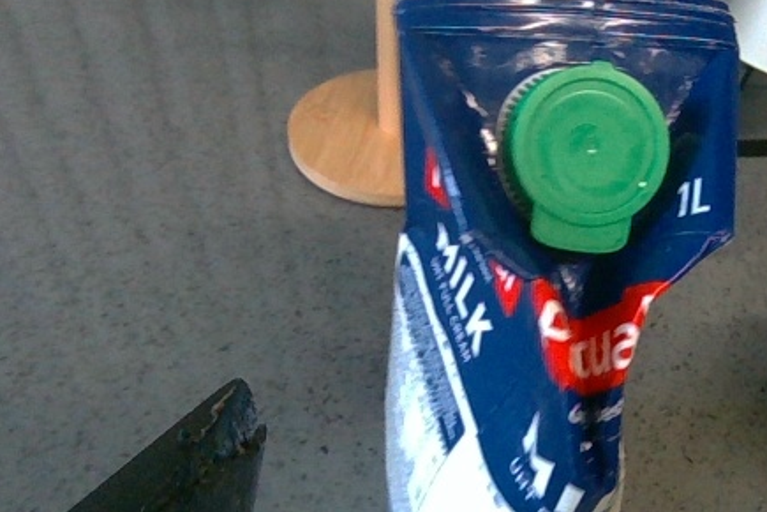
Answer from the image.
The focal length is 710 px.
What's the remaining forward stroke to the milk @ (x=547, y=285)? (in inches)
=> 0.9 inches.
